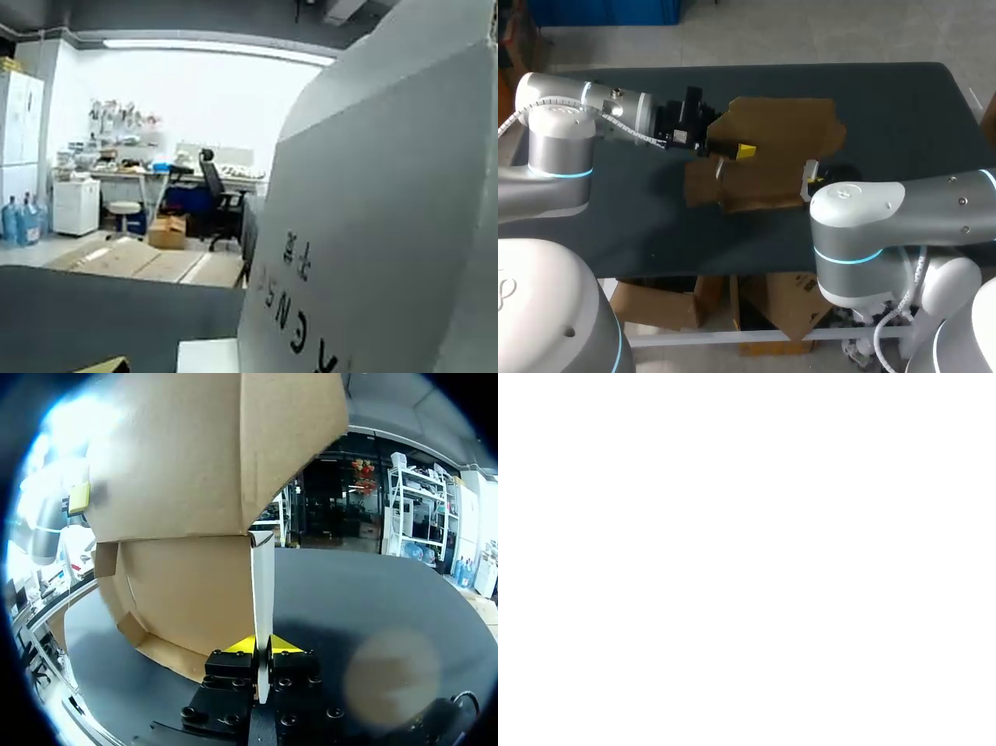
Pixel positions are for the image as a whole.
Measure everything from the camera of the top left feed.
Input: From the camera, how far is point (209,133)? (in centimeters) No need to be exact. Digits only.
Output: 500
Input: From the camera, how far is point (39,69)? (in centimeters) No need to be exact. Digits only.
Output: 421
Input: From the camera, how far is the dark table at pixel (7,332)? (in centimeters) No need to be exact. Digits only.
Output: 39
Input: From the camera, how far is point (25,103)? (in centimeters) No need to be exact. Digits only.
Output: 372
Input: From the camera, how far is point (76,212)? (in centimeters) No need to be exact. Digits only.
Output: 366
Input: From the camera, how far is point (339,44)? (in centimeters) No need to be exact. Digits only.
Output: 461
